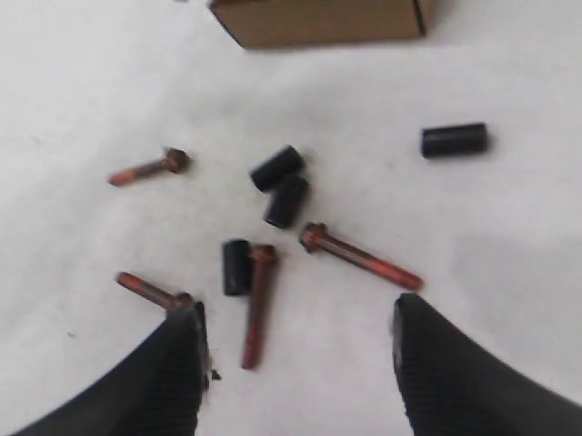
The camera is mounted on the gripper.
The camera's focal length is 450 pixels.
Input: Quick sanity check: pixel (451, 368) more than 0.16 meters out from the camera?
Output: no
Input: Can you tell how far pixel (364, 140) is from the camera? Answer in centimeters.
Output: Roughly 34.3 centimeters from the viewpoint.
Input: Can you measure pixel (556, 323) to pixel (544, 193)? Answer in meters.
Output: I get 0.072 meters.
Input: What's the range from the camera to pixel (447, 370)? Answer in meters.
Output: Roughly 0.086 meters from the viewpoint.
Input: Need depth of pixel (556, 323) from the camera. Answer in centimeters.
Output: Pixel (556, 323) sits about 22.3 centimeters away.
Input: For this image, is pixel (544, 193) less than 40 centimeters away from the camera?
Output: yes
